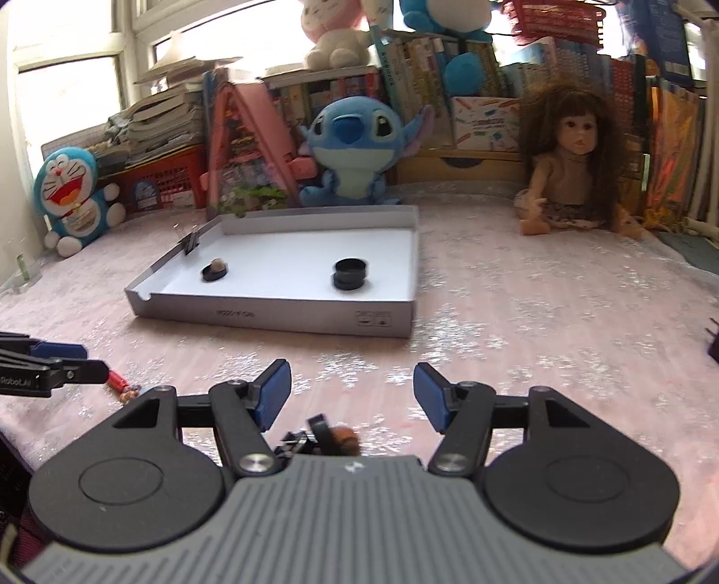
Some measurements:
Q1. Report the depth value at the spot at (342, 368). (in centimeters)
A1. 24.4

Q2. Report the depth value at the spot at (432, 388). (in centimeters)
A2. 10.0

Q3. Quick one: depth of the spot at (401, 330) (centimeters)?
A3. 26.1

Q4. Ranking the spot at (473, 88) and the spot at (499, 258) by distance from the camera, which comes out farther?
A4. spot at (473, 88)

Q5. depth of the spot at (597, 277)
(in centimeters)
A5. 30.5

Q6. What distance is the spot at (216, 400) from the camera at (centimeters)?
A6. 8.0

